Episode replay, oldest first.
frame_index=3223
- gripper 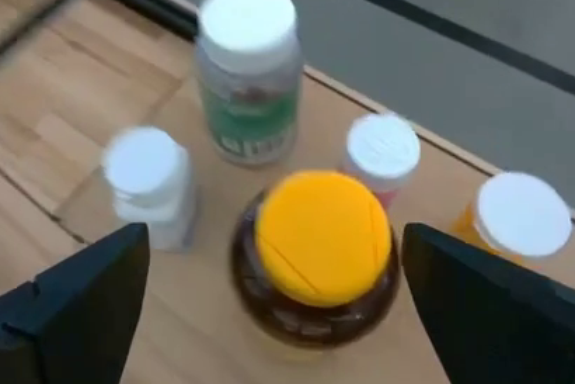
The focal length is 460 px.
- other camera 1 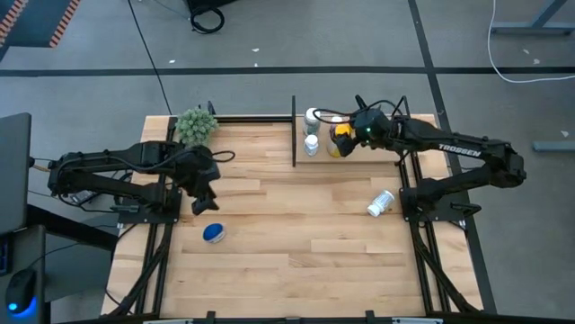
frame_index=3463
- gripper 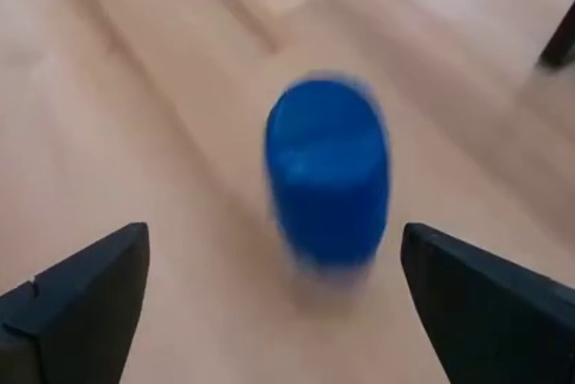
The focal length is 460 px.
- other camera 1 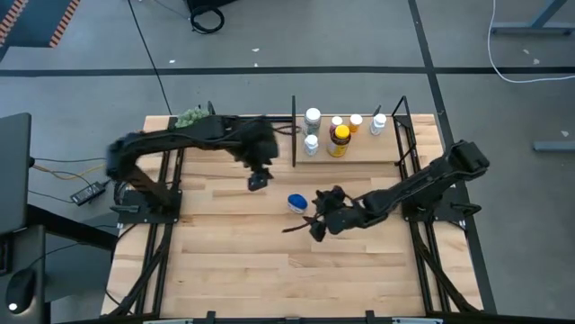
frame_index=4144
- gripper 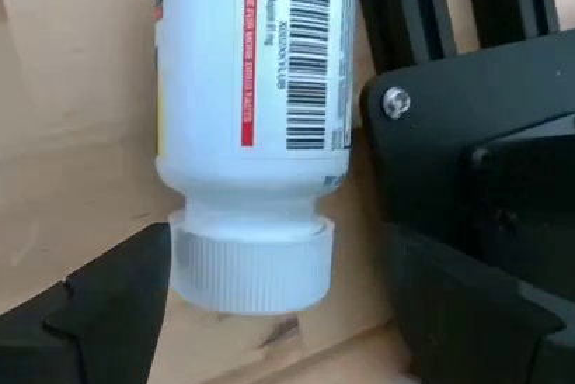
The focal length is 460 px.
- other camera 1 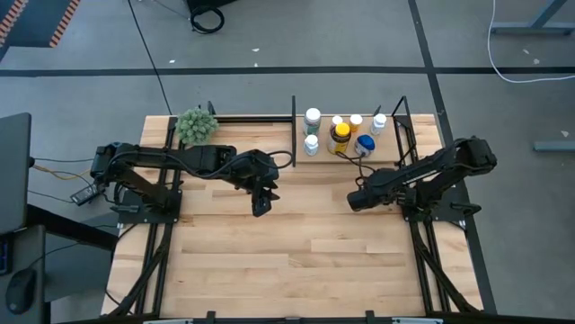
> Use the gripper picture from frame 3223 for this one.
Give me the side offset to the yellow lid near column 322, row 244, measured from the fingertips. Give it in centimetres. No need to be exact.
Right 2 cm
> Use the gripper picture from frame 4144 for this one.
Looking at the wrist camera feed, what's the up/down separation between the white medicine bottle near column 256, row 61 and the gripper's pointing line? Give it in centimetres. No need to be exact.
Up 4 cm
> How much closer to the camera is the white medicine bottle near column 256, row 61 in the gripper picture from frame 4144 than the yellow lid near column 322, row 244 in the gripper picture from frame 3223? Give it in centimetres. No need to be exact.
6 cm
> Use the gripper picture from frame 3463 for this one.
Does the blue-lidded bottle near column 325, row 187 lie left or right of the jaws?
Right
